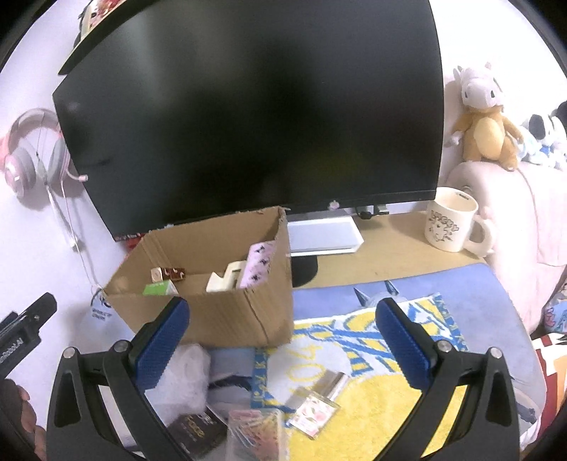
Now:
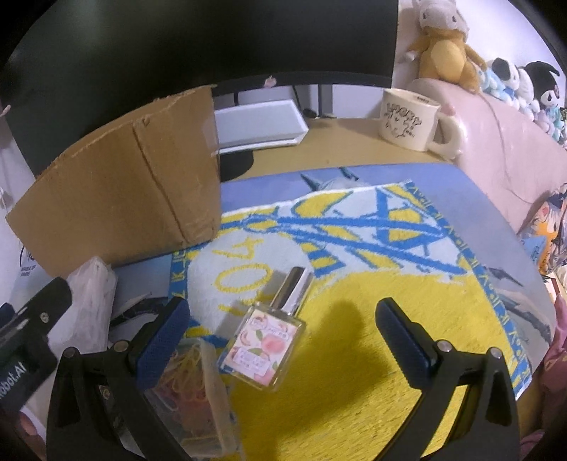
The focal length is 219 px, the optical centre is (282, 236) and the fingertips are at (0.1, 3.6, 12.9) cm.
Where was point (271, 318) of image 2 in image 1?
[321, 402]
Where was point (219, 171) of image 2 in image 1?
[292, 277]
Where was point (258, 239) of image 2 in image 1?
[318, 346]
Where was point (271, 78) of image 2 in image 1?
[334, 202]
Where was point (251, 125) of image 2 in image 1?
[317, 237]
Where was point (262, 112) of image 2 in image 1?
[326, 227]
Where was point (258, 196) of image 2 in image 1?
[321, 308]
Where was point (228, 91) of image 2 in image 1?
[298, 212]
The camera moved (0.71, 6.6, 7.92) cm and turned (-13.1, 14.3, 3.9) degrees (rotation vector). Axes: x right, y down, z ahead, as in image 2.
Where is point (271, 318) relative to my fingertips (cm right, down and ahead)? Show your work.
In image 1: (321, 402)
Lens distortion: too large to triangulate
Depth by eye ≈ 10.7 cm
Right of the camera ≈ -0.5 cm
Down from the camera ≈ 4.2 cm
Offset = (right, down, depth) - fingertips = (-0.5, 4.2, 10.7) - (0.1, 3.6, 12.9) = (-0.6, 0.6, -2.2) cm
Between the fingers? yes
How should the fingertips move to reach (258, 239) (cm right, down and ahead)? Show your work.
In image 1: (318, 346)
Lens distortion: too large to triangulate
Depth by eye ≈ 17.1 cm
Right of the camera = (x - centre x) * depth / focal length = (258 - 282) * 17.1 / 219 = -1.9 cm
Down from the camera = (y - centre y) * depth / focal length = (239 - 236) * 17.1 / 219 = 0.2 cm
Offset = (right, down, depth) - fingertips = (-1.9, 0.2, 17.1) - (0.1, 3.6, 12.9) = (-2.0, -3.4, 4.2) cm
Between the fingers? no
